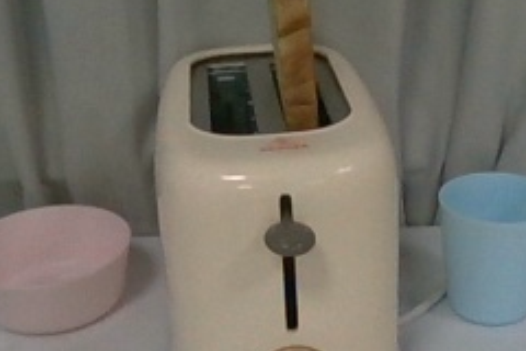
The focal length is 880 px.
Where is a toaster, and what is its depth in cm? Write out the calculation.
Pixel: (277, 220)
Opposite edges: (161, 233), (398, 230)
Apparent span = sqrt((398 - 161)^2 + (233 - 230)^2) = 237 px
Actual span: about 12.6 cm
Depth = focal length * actual span / apparent span = 880 * 12.6 / 237 = 46.8 cm
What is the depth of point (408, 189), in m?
0.678
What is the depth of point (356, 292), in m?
0.463
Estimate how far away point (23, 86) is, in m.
0.616
